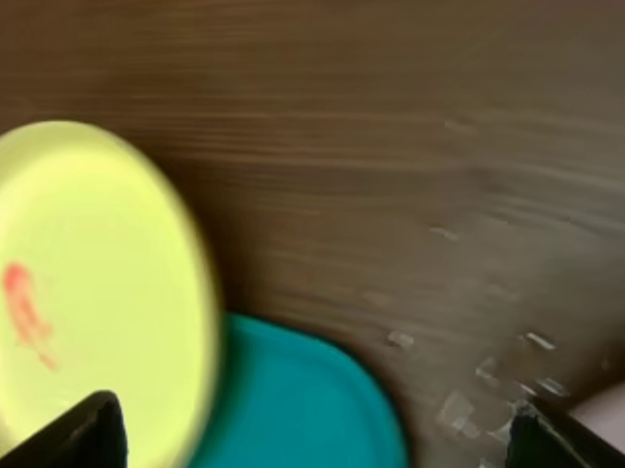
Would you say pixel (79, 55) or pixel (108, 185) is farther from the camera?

pixel (79, 55)

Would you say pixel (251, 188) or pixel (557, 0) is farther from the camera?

pixel (251, 188)

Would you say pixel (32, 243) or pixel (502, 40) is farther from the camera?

pixel (32, 243)

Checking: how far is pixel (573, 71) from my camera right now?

243 mm

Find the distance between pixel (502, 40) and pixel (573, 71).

31 mm

